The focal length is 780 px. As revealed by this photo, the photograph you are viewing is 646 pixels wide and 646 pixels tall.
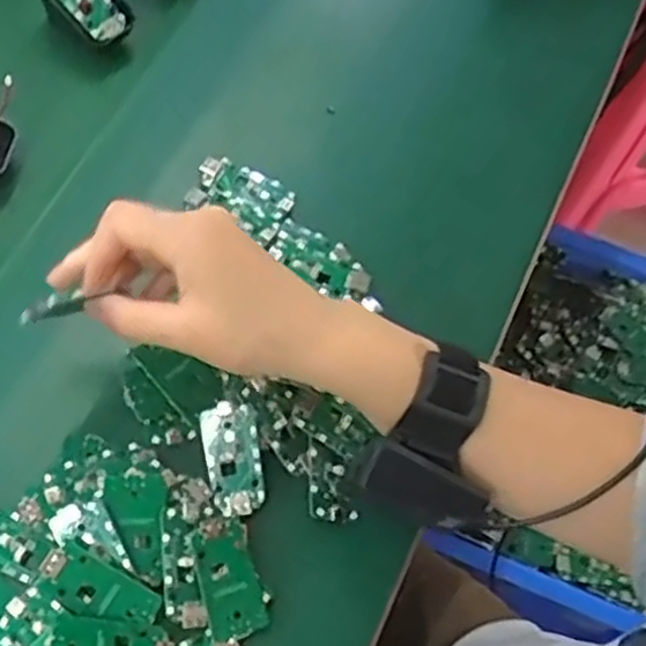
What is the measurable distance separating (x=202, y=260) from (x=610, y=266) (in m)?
0.644

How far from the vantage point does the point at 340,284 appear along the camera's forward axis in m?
0.509

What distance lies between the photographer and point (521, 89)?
88.5 cm

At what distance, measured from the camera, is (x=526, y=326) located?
0.879m

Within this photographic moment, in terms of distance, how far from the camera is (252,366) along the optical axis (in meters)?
0.388

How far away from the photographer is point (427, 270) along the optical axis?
1102 mm

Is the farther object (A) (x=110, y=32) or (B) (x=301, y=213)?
(B) (x=301, y=213)

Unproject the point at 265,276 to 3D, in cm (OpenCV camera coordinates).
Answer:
(-2.8, -2.1, 37.9)

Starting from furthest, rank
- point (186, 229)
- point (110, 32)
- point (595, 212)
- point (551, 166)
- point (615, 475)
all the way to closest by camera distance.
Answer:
point (595, 212) → point (551, 166) → point (110, 32) → point (615, 475) → point (186, 229)

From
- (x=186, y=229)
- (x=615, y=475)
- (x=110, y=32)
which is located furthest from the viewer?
(x=110, y=32)

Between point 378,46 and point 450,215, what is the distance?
0.245 m

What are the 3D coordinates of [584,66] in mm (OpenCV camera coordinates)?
(246, -239, 843)

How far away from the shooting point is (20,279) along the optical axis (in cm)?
49.1

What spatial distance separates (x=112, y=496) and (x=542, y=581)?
0.446m

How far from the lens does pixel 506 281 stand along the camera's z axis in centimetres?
112.4

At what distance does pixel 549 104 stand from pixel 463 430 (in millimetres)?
607

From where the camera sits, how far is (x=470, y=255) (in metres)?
1.094

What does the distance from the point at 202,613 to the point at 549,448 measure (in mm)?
198

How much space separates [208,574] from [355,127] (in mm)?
680

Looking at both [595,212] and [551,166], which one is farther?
[595,212]

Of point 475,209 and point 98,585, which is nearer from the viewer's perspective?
point 98,585

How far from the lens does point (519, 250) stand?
108.8 centimetres

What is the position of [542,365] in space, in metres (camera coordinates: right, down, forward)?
(0.226, 0.049, 0.854)
